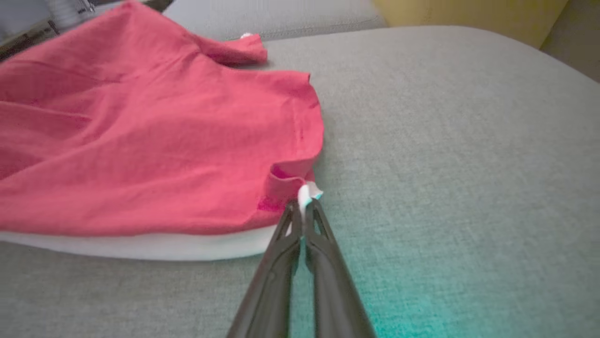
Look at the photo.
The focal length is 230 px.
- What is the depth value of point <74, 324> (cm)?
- Somewhere near 9.3 cm.
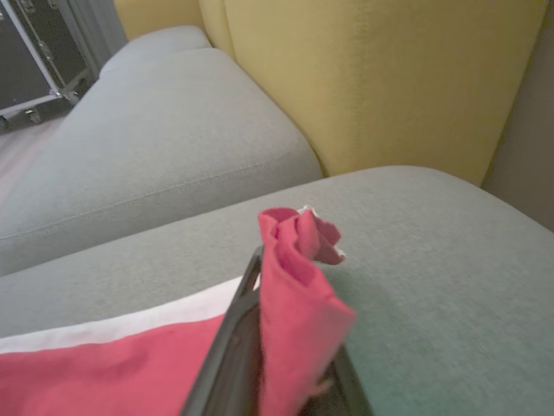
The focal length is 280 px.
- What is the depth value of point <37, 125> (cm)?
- Somewhere near 204.2 cm.
